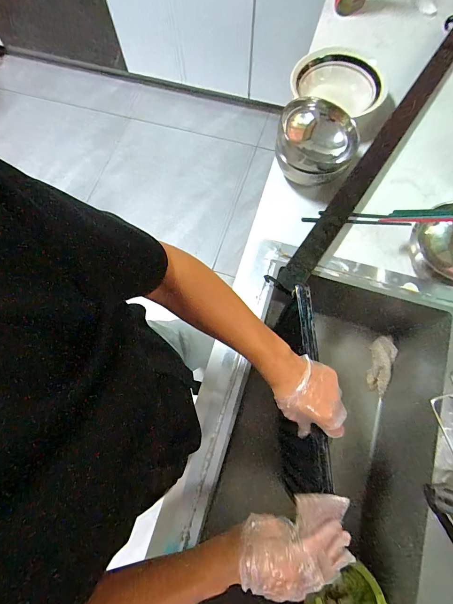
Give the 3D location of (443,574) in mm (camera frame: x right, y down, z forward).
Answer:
(362, 456, 518)

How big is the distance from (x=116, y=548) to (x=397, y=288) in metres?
0.66

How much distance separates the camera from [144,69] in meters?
2.15

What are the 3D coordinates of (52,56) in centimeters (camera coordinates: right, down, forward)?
(-113.7, -160.5, 195.0)

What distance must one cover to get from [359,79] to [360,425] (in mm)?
859

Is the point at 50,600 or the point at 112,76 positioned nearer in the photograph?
the point at 50,600

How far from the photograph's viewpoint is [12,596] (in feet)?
0.92

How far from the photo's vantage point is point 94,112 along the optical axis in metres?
1.91

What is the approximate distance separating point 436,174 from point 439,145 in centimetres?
8.6

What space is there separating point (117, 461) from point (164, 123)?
191.4 cm

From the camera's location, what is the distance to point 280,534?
380 mm

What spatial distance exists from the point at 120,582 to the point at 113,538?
1.68 inches

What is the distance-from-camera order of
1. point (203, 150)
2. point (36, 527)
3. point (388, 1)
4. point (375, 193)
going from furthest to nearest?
point (203, 150) > point (388, 1) > point (375, 193) > point (36, 527)

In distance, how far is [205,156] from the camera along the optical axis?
176.8cm

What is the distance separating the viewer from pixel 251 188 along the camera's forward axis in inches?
68.39

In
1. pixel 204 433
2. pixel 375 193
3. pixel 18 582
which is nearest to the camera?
pixel 18 582

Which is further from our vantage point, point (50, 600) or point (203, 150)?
point (203, 150)

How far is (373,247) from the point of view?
2.261 ft

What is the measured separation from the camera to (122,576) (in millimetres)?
341

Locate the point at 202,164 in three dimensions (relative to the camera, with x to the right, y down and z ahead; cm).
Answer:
(-14.5, -79.9, 176.2)

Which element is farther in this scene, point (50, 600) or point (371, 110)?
point (371, 110)

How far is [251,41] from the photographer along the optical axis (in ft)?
5.87

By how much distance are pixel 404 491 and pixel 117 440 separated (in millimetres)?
613
